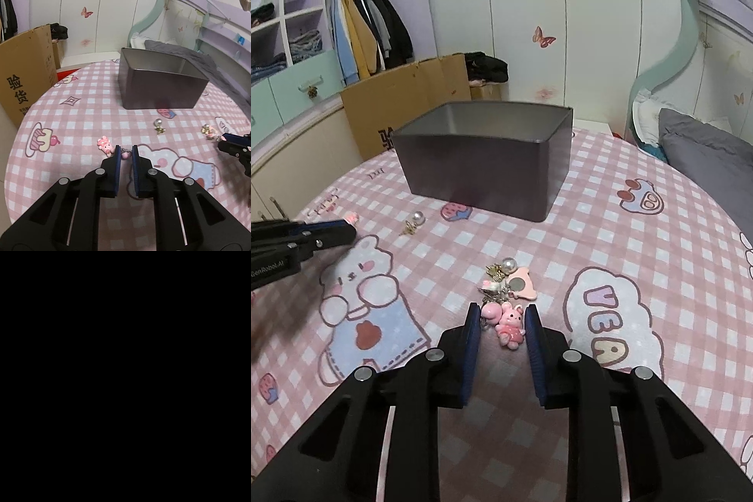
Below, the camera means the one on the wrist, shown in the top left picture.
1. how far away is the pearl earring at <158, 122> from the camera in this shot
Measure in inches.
6.5
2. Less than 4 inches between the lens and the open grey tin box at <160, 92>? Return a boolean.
false
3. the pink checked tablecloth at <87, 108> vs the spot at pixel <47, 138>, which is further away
pink checked tablecloth at <87, 108>
